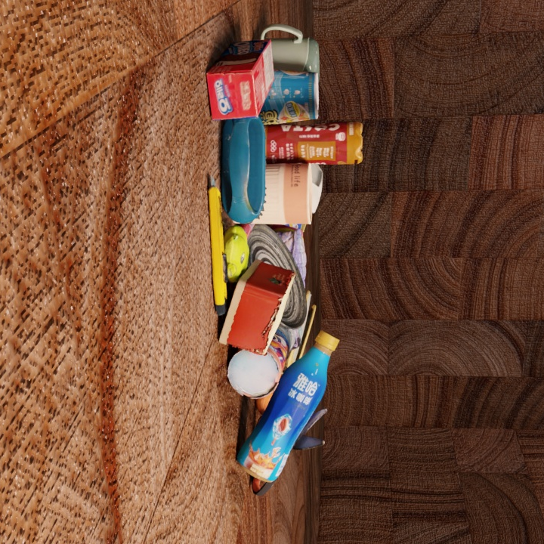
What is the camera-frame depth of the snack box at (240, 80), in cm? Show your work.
Edge pixels: (240, 42), (240, 118)
True size across the line of sight ≈ 9.6 cm
Size in pixels = 118 - 42 = 76 px
Focal length ≈ 690 px
Depth = focal length · true size / size in pixels = 690 · 9.6 / 76 = 87.2 cm
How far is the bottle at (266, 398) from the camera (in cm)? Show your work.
Edge pixels: (254, 403), (279, 381)
True size across the line of sight ≈ 5.7 cm
Size in pixels = √((279 - 254)² + (403 - 381)²) = 33 px
Depth = focal length · true size / size in pixels = 690 · 5.7 / 33 = 119.2 cm
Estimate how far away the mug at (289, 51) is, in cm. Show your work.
Edge pixels: (260, 39), (314, 39)
True size across the line of sight ≈ 8.7 cm
Size in pixels = 314 - 260 = 54 px
Depth = focal length · true size / size in pixels = 690 · 8.7 / 54 = 111.2 cm
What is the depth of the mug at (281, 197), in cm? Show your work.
Edge pixels: (234, 222), (311, 222)
True size across the line of sight ≈ 10.5 cm
Size in pixels = 311 - 234 = 77 px
Depth = focal length · true size / size in pixels = 690 · 10.5 / 77 = 94.1 cm
